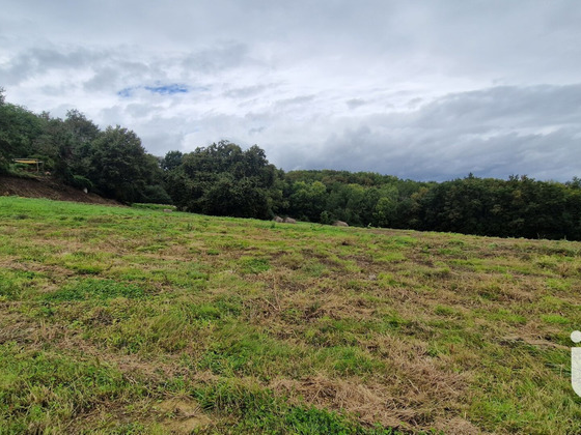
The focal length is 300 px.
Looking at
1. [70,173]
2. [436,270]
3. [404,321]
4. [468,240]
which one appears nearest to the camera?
[404,321]

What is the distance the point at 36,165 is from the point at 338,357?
48.1 meters

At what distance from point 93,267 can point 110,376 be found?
4.44 m

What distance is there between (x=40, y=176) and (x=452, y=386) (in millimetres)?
44466

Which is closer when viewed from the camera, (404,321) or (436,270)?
(404,321)

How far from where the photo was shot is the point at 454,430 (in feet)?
9.23

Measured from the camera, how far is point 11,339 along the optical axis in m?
3.73

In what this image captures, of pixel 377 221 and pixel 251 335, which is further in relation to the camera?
pixel 377 221

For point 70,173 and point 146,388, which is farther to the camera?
point 70,173

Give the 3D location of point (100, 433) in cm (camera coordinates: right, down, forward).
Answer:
(-158, 179, 248)

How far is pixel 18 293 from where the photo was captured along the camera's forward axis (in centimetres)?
504

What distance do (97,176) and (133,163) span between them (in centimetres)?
453

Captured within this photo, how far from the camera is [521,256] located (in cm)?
1102

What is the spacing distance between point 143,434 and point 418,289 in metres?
5.98

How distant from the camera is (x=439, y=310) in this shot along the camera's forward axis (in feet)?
18.6

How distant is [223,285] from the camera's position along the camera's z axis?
649cm

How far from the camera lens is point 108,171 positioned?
35.8 meters

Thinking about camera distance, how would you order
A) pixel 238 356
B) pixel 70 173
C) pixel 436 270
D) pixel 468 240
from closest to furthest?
pixel 238 356 < pixel 436 270 < pixel 468 240 < pixel 70 173

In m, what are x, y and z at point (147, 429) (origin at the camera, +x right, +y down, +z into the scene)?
(-1.23, 1.83, 2.59)

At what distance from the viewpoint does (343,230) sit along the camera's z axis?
66.7 ft

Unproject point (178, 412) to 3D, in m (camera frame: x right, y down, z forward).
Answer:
(-1.05, 1.84, 2.84)

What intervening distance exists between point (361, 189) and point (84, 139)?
58.3 meters

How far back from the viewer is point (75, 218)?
14.4 meters
